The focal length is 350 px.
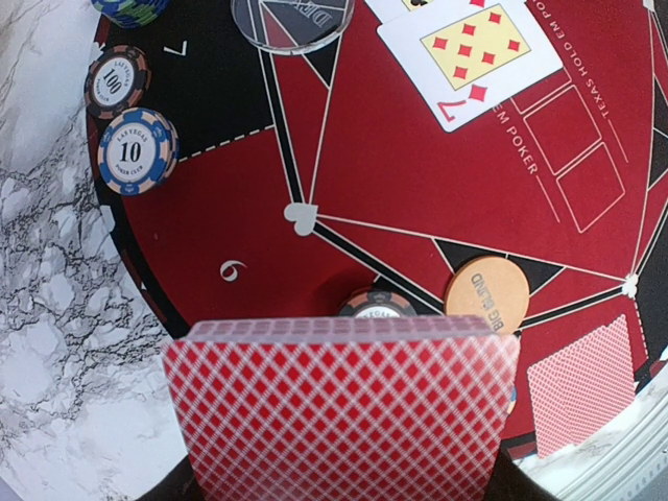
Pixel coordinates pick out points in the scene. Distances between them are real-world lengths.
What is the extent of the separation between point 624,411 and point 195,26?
38.3cm

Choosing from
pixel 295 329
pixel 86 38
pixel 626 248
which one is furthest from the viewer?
pixel 626 248

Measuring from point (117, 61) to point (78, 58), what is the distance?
0.144ft

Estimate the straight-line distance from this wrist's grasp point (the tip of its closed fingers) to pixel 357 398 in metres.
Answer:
0.048

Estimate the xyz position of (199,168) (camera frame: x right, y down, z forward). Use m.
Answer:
(-0.068, -0.043, 0.158)

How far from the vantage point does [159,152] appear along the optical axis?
13.9 cm

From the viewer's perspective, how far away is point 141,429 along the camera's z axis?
18.7cm

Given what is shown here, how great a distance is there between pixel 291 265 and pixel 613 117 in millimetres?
206

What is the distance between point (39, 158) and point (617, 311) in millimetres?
374

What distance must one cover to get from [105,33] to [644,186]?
13.20 inches

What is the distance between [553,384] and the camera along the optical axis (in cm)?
18.4

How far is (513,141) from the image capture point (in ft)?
0.519

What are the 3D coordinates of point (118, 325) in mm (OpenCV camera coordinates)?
(-128, 39, 174)

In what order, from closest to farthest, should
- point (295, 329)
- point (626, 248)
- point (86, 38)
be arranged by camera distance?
point (295, 329), point (86, 38), point (626, 248)

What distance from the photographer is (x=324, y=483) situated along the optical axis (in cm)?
6.0

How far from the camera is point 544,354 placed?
18.0 centimetres

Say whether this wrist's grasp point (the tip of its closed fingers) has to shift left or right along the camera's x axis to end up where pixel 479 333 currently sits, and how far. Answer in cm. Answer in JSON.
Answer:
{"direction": "right", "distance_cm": 2.2}

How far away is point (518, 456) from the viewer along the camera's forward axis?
0.639 ft

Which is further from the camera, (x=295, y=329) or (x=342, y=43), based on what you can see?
(x=342, y=43)

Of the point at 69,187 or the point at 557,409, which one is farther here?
the point at 557,409

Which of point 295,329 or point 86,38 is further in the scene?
point 86,38

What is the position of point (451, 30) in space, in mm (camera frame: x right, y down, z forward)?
(56, -114, 147)

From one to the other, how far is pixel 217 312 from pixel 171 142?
87mm

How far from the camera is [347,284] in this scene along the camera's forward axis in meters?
0.170

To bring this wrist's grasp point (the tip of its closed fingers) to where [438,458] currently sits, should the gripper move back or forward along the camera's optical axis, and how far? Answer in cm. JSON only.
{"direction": "back", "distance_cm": 3.5}

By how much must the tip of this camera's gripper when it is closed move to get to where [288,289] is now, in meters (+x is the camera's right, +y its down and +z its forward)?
(-0.026, -0.038, 0.076)

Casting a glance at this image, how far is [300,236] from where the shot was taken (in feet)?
0.541
